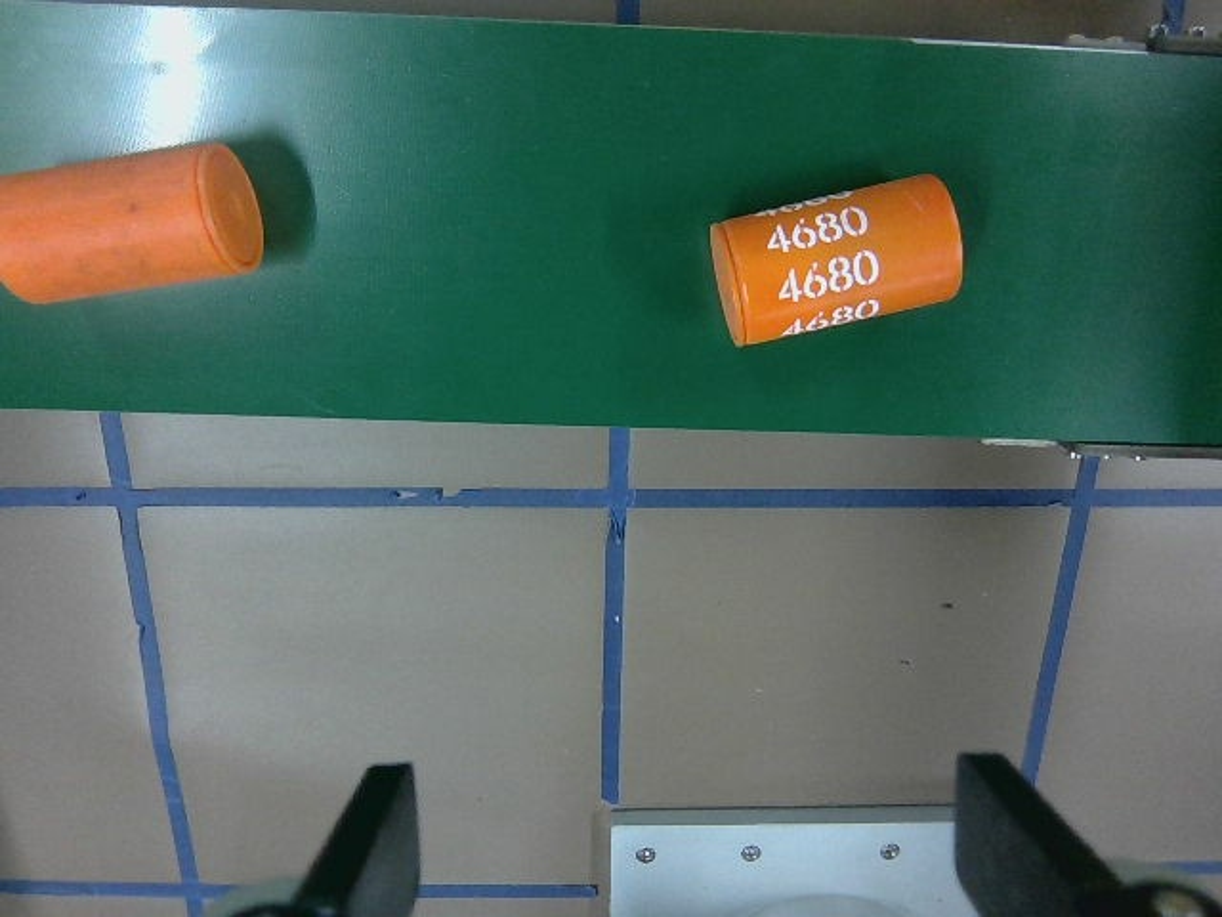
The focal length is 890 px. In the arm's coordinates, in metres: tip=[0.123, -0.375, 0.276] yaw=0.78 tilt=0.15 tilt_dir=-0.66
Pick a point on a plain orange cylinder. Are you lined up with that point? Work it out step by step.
Plain orange cylinder: pixel (163, 218)
Where the gripper would land: (628, 429)
Gap right in the image ≈ -0.159 m
Gap up in the image ≈ 0.102 m
Image right, in the arm's axes = (cos(yaw), sin(yaw)) = (cos(0.78), sin(0.78)) = (0.711, 0.703)
Image up, in the arm's axes = (-sin(yaw), cos(yaw)) = (-0.703, 0.711)
Move = gap right · image right + gap up · image up = -0.159 · (0.711, 0.703) + 0.102 · (-0.703, 0.711) = (-0.185, -0.039) m
New position = tip + move = (0.123, -0.375) + (-0.185, -0.039) = (-0.062, -0.414) m
Distance to move = √((-0.185)² + (-0.039)²) = 0.189 m
Lined up (within 0.02 m)? 0.189 ≥ 0.02, so no
